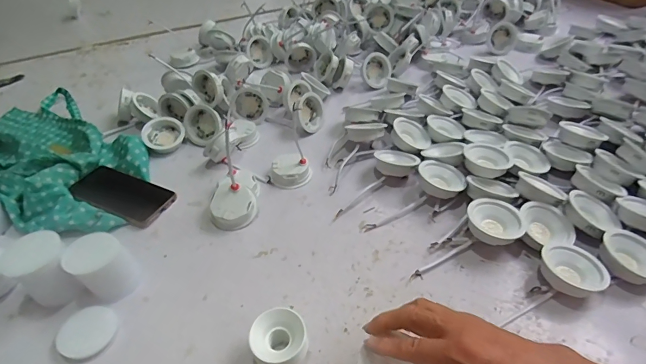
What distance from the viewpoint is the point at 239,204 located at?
1.811 feet

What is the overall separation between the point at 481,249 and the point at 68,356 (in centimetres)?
50.2

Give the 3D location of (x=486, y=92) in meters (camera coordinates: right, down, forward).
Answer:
(0.309, -0.169, 0.731)

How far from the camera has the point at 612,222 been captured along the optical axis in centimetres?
51.0

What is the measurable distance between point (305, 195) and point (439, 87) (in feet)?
1.25

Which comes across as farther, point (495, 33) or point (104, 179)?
point (495, 33)

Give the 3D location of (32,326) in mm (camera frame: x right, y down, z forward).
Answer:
(-343, 171, 456)

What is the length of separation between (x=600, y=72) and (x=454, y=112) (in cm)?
37.0

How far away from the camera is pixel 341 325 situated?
17.41 inches

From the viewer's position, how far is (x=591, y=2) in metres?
1.19

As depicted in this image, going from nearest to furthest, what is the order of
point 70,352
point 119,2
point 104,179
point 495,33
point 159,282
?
point 70,352
point 159,282
point 104,179
point 495,33
point 119,2

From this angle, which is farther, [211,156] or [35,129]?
[35,129]

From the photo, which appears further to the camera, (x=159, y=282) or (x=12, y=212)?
(x=12, y=212)

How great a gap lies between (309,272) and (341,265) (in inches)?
1.69

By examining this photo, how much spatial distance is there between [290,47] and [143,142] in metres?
0.40

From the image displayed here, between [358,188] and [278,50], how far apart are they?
47.5 centimetres

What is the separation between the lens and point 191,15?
1231 mm

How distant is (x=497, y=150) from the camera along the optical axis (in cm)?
60.2

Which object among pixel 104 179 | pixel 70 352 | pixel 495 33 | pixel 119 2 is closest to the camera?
pixel 70 352

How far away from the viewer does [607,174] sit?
0.57 m

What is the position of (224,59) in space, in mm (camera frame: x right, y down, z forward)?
(-231, -287, 904)

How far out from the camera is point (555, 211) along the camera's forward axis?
519mm

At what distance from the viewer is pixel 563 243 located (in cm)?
49.2
